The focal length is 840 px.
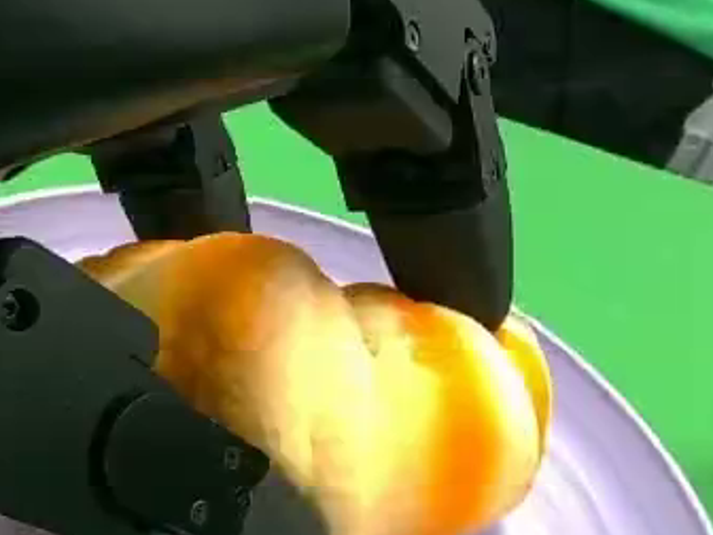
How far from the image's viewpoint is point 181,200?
152mm

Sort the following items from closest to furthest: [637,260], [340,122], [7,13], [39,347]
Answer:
[7,13]
[39,347]
[340,122]
[637,260]

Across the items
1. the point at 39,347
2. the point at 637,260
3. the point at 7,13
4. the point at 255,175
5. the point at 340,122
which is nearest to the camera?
the point at 7,13

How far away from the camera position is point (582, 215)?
1.378 feet

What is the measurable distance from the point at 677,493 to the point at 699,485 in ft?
0.18

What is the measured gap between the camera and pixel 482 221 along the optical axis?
142 millimetres

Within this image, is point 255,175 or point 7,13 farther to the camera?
point 255,175

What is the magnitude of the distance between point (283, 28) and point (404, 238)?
0.07 m

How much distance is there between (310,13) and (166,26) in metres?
0.02

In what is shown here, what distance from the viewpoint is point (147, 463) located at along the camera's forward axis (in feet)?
0.32

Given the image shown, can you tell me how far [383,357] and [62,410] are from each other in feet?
0.20

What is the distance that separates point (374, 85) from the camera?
0.12 m

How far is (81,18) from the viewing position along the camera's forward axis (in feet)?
0.21

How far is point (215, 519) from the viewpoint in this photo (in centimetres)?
10.4

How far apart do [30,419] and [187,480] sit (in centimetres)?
2.2

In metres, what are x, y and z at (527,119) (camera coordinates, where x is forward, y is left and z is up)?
(0.889, -0.181, 0.157)

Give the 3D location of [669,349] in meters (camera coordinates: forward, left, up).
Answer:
(0.321, -0.121, -0.032)

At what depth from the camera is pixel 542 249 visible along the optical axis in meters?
0.36

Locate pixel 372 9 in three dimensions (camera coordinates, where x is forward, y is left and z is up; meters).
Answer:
(0.114, -0.002, 0.035)

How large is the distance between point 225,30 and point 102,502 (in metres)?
0.05

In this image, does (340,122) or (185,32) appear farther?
(340,122)

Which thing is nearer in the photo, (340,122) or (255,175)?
(340,122)

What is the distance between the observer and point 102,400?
9.5cm
